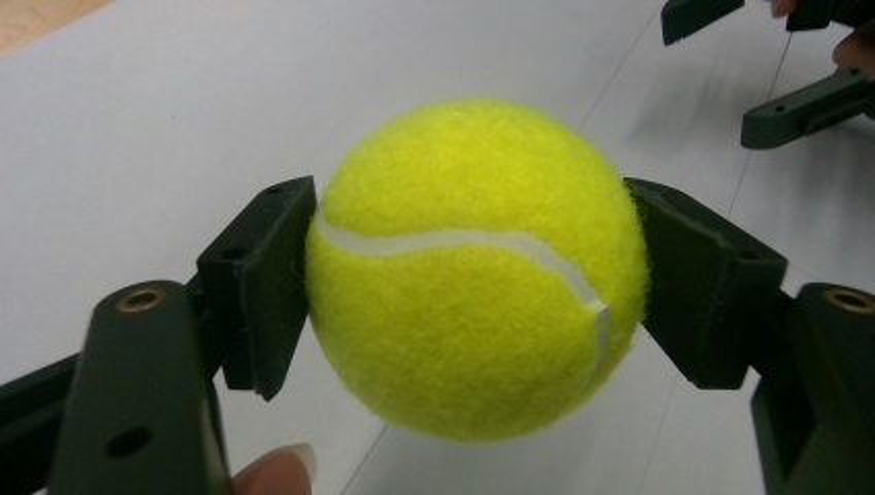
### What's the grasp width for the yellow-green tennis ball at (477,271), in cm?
6.6 centimetres

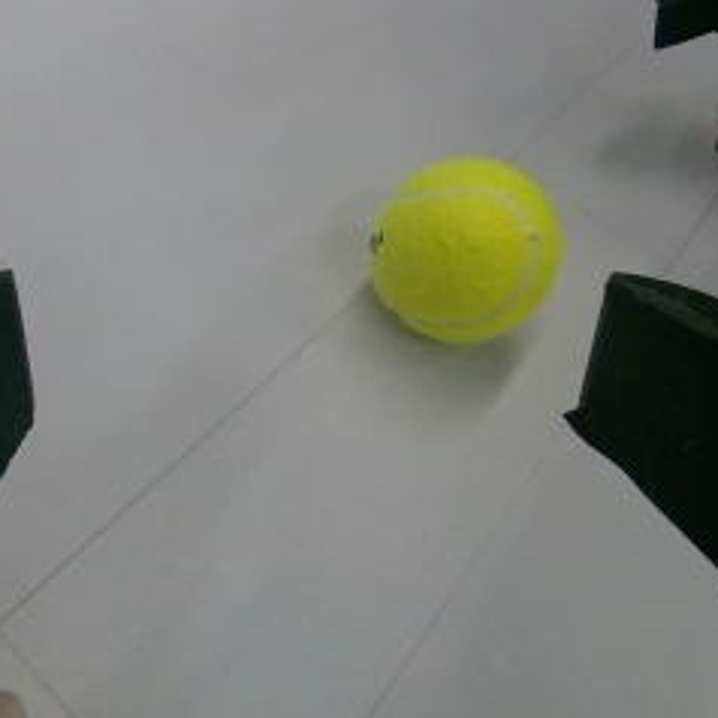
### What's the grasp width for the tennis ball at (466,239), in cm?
6.2 centimetres

